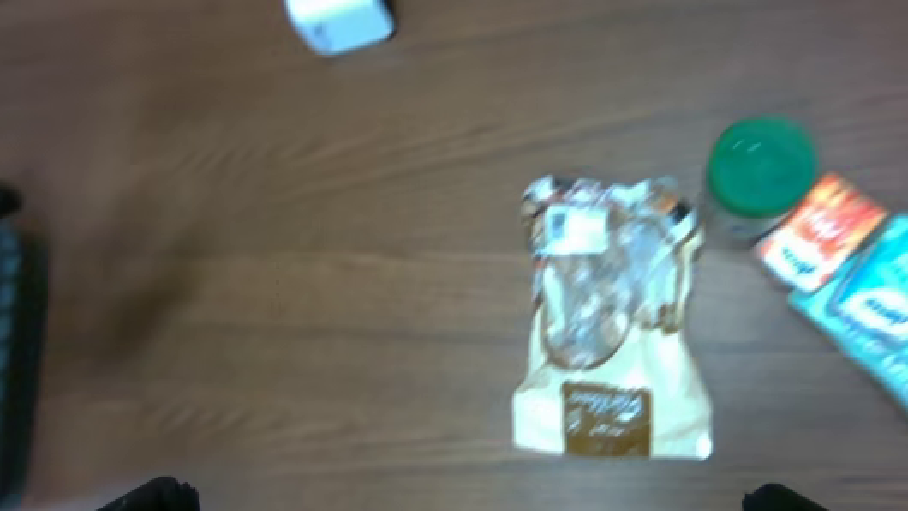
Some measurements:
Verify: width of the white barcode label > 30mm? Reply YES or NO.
YES
